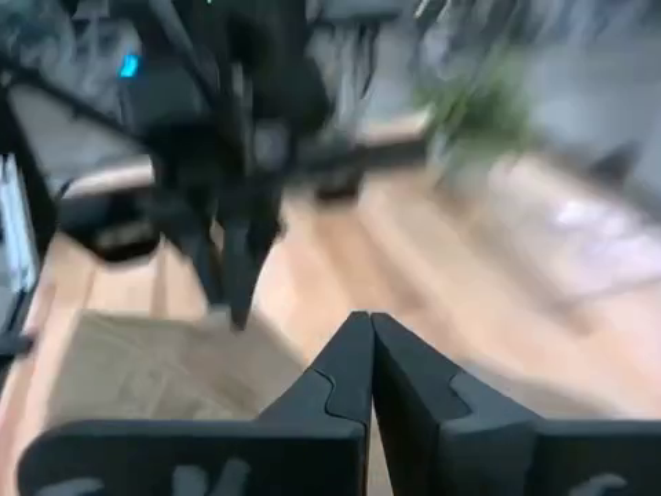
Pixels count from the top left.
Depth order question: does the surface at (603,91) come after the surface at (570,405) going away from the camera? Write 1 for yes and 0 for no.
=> 1
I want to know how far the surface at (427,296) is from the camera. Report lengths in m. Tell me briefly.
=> Depth: 0.457 m.
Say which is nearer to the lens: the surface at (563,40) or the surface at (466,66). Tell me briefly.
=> The surface at (466,66), I think.
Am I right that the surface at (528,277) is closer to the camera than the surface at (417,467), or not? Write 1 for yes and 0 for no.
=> 0
